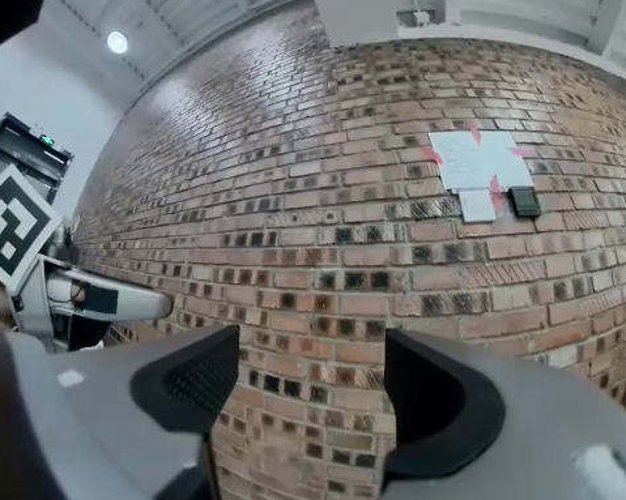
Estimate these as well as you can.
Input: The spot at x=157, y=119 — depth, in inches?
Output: Its depth is about 59.2 in.
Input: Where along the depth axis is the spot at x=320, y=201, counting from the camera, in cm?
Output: It's about 58.0 cm away.
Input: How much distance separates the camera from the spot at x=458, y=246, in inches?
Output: Approximately 16.8 in.
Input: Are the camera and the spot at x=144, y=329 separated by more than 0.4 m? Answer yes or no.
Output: yes
